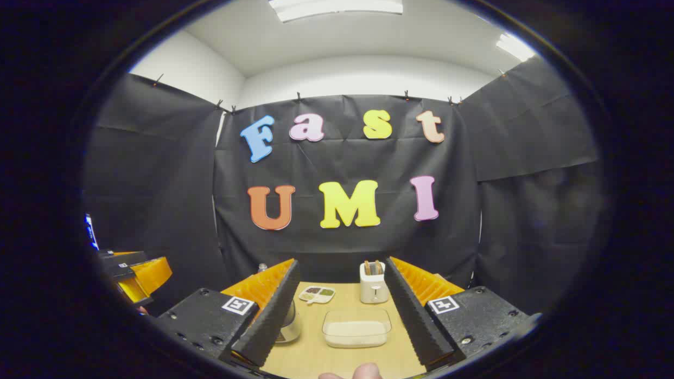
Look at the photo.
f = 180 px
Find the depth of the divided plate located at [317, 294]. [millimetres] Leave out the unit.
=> 709
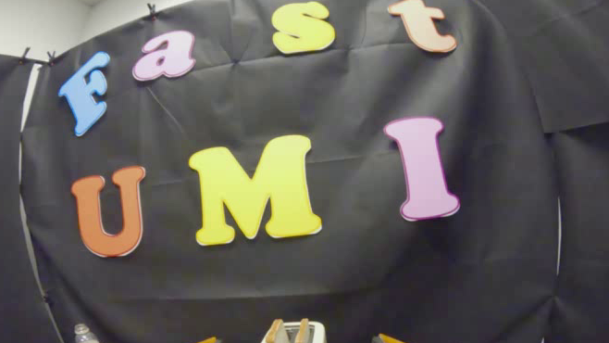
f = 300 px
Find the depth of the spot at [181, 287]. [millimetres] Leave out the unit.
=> 748
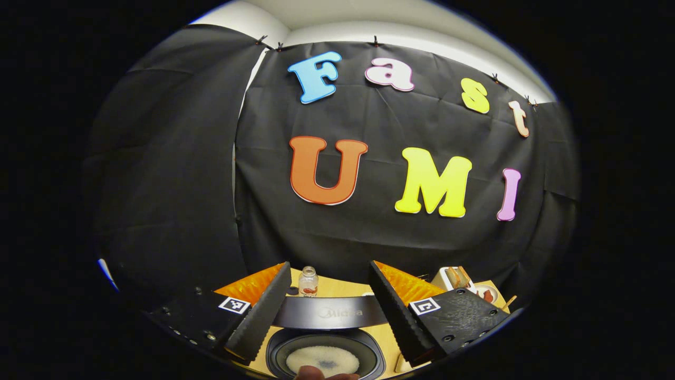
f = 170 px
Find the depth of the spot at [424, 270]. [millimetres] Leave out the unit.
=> 631
